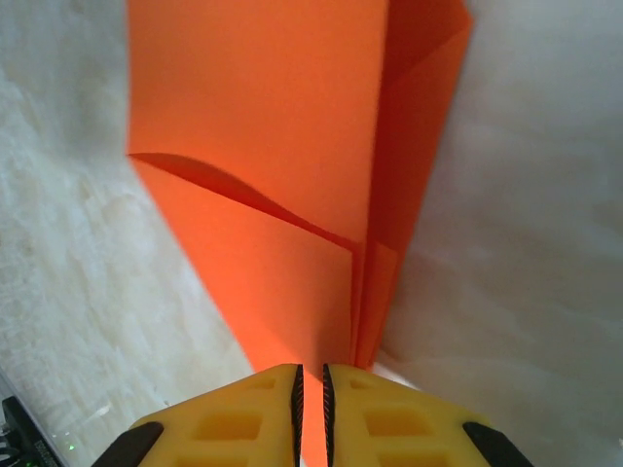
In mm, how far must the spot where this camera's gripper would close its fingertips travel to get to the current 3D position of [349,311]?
20

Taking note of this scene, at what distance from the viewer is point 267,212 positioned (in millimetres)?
102

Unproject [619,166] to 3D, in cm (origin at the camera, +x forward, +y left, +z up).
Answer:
(6.2, -5.1, 1.2)

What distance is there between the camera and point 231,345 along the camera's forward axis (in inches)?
5.50

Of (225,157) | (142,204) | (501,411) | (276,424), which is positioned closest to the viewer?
(276,424)

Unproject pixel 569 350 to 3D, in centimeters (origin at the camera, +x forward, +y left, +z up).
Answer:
(7.3, -5.0, -2.2)

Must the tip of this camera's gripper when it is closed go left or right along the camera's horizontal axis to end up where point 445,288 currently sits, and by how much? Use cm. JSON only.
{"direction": "right", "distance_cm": 2.9}

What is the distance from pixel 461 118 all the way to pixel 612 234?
3.4 centimetres

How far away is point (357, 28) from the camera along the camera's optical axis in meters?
0.08

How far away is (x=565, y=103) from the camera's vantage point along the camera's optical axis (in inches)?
2.55

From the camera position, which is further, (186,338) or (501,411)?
(186,338)

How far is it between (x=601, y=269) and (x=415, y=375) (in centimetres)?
4.8

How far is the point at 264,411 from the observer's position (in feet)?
0.22

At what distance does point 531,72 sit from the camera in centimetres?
6.7

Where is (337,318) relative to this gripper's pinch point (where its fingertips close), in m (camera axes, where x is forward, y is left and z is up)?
(0.000, -0.006, 0.016)

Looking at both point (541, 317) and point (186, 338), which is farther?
point (186, 338)

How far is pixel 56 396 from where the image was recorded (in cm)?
29.7

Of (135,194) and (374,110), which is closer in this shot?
(374,110)

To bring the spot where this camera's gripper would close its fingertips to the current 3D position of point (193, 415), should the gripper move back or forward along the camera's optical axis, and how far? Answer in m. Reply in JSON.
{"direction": "back", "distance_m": 0.027}

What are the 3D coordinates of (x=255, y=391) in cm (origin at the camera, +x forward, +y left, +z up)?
(7.5, 1.1, -3.0)

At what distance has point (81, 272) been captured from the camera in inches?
8.31

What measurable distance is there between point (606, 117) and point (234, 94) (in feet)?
0.27

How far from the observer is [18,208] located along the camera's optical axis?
254mm

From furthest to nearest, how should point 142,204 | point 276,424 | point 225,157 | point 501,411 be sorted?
1. point 142,204
2. point 225,157
3. point 501,411
4. point 276,424
